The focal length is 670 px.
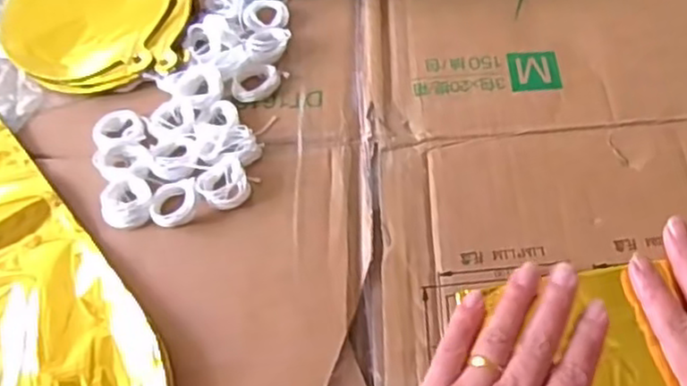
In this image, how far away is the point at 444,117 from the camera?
420 mm

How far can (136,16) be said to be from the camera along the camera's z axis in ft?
1.59

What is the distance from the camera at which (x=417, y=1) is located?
18.77 inches

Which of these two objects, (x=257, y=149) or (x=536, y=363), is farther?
(x=257, y=149)

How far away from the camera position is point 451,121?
0.42m

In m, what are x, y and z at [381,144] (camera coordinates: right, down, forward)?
(0.025, -0.030, 0.420)

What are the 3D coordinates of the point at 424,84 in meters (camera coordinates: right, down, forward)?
(0.054, -0.071, 0.437)

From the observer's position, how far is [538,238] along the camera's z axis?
0.38m

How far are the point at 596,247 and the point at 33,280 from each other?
307 millimetres

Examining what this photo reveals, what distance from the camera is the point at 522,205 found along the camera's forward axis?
38.6 centimetres

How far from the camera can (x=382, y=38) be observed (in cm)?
46.6

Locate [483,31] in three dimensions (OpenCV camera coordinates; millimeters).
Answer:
(98, -113, 454)

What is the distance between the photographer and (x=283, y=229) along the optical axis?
40.3cm

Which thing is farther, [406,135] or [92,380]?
[406,135]

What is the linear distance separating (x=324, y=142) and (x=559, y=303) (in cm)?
17.4

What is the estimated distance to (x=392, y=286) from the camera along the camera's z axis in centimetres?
37.8

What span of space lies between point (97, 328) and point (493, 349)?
20.0cm

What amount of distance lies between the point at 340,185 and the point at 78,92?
0.616ft

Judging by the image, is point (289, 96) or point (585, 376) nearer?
point (585, 376)

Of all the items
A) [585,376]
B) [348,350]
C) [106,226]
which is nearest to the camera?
[585,376]

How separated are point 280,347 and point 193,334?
0.04 m

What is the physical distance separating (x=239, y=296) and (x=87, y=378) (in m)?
0.08

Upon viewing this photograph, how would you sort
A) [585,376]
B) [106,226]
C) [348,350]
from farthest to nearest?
[106,226]
[348,350]
[585,376]
